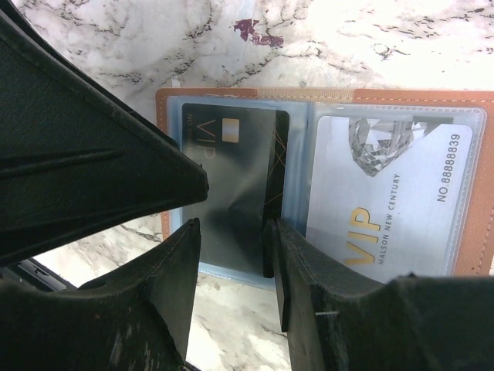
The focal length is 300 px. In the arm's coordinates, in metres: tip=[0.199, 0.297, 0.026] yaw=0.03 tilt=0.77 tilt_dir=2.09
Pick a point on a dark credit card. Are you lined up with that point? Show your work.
Dark credit card: pixel (237, 143)
Going straight down, the gripper lands at: (242, 224)
Gap right in the image ≈ -0.001 m
Gap up in the image ≈ 0.040 m
Image right, in the arm's axes = (cos(yaw), sin(yaw)) = (cos(0.03), sin(0.03)) = (1.000, 0.030)
Image up, in the arm's axes = (-sin(yaw), cos(yaw)) = (-0.030, 1.000)
Move = gap right × image right + gap up × image up = -0.001 × (1.000, 0.030) + 0.040 × (-0.030, 1.000) = (-0.002, 0.040) m
Target = tip + move = (0.199, 0.297) + (-0.002, 0.040) = (0.197, 0.337) m
Distance to move = √((-0.002)² + 0.040²) = 0.040 m
Lined up (within 0.02 m)? 0.040 ≥ 0.02, so no
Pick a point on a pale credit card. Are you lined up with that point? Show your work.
Pale credit card: pixel (388, 177)
Going straight down, the gripper lands at: (242, 224)
Gap right in the image ≈ 0.066 m
Gap up in the image ≈ 0.027 m
Image right, in the arm's axes = (cos(yaw), sin(yaw)) = (cos(0.03), sin(0.03)) = (1.000, 0.030)
Image up, in the arm's axes = (-sin(yaw), cos(yaw)) = (-0.030, 1.000)
Move = gap right × image right + gap up × image up = 0.066 × (1.000, 0.030) + 0.027 × (-0.030, 1.000) = (0.065, 0.029) m
Target = tip + move = (0.199, 0.297) + (0.065, 0.029) = (0.264, 0.326) m
Distance to move = √(0.065² + 0.029²) = 0.071 m
Lined up (within 0.02 m)? 0.071 ≥ 0.02, so no
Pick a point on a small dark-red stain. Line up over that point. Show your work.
Small dark-red stain: pixel (245, 26)
Going straight down, the gripper lands at: (242, 224)
Gap right in the image ≈ 0.002 m
Gap up in the image ≈ 0.093 m
Image right, in the arm's axes = (cos(yaw), sin(yaw)) = (cos(0.03), sin(0.03)) = (1.000, 0.030)
Image up, in the arm's axes = (-sin(yaw), cos(yaw)) = (-0.030, 1.000)
Move = gap right × image right + gap up × image up = 0.002 × (1.000, 0.030) + 0.093 × (-0.030, 1.000) = (-0.001, 0.093) m
Target = tip + move = (0.199, 0.297) + (-0.001, 0.093) = (0.198, 0.390) m
Distance to move = √((-0.001)² + 0.093²) = 0.093 m
Already lined up (within 0.02 m)? 0.093 ≥ 0.02, so no
